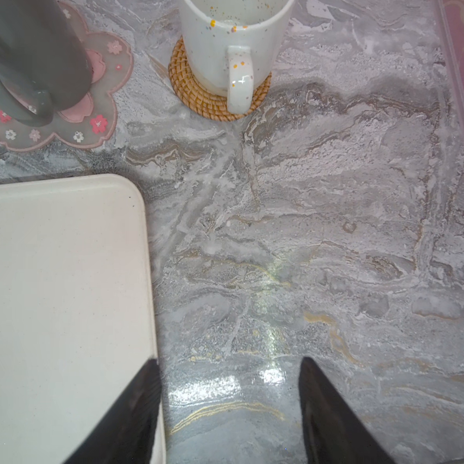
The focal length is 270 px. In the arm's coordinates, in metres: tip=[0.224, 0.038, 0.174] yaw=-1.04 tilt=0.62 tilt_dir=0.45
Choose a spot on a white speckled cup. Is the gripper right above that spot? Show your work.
White speckled cup: at (232, 58)
Spot straight below the gripper: (215, 306)
Error right in the picture ≈ 0.010 m
Error up in the picture ≈ 0.171 m
Picture right, in the arm's axes = (cos(yaw), sin(yaw)) = (cos(-1.04), sin(-1.04)) = (0.506, -0.862)
Picture up, in the arm's axes = (-sin(yaw), cos(yaw)) = (0.862, 0.506)
Move = error right × picture right + error up × picture up = 0.010 × (0.506, -0.862) + 0.171 × (0.862, 0.506) = (0.152, 0.078) m
Target = tip + move = (0.224, 0.038) + (0.152, 0.078) = (0.376, 0.116) m
Distance to move = √(0.152² + 0.078²) = 0.171 m
Lined up (within 0.02 m)? 0.171 ≥ 0.02, so no
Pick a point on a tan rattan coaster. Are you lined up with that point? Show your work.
Tan rattan coaster: at (208, 104)
Spot straight below the gripper: (215, 306)
Error right in the picture ≈ -0.008 m
Error up in the picture ≈ 0.190 m
Picture right, in the arm's axes = (cos(yaw), sin(yaw)) = (cos(-1.04), sin(-1.04)) = (0.506, -0.862)
Picture up, in the arm's axes = (-sin(yaw), cos(yaw)) = (0.862, 0.506)
Move = error right × picture right + error up × picture up = -0.008 × (0.506, -0.862) + 0.190 × (0.862, 0.506) = (0.160, 0.103) m
Target = tip + move = (0.224, 0.038) + (0.160, 0.103) = (0.384, 0.141) m
Distance to move = √(0.160² + 0.103²) = 0.190 m
Lined up (within 0.02 m)? 0.190 ≥ 0.02, so no
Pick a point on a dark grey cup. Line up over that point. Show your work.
Dark grey cup: at (14, 37)
Spot straight below the gripper: (215, 306)
Error right in the picture ≈ -0.140 m
Error up in the picture ≈ 0.182 m
Picture right, in the arm's axes = (cos(yaw), sin(yaw)) = (cos(-1.04), sin(-1.04)) = (0.506, -0.862)
Picture up, in the arm's axes = (-sin(yaw), cos(yaw)) = (0.862, 0.506)
Move = error right × picture right + error up × picture up = -0.140 × (0.506, -0.862) + 0.182 × (0.862, 0.506) = (0.086, 0.213) m
Target = tip + move = (0.224, 0.038) + (0.086, 0.213) = (0.310, 0.251) m
Distance to move = √(0.086² + 0.213²) = 0.230 m
Lined up before moving (within 0.02 m)? 0.230 ≥ 0.02, so no
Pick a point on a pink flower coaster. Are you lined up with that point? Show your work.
Pink flower coaster: at (82, 125)
Spot straight below the gripper: (215, 306)
Error right in the picture ≈ -0.134 m
Error up in the picture ≈ 0.168 m
Picture right, in the arm's axes = (cos(yaw), sin(yaw)) = (cos(-1.04), sin(-1.04)) = (0.506, -0.862)
Picture up, in the arm's axes = (-sin(yaw), cos(yaw)) = (0.862, 0.506)
Move = error right × picture right + error up × picture up = -0.134 × (0.506, -0.862) + 0.168 × (0.862, 0.506) = (0.077, 0.201) m
Target = tip + move = (0.224, 0.038) + (0.077, 0.201) = (0.301, 0.239) m
Distance to move = √(0.077² + 0.201²) = 0.215 m
Lined up (within 0.02 m)? 0.215 ≥ 0.02, so no
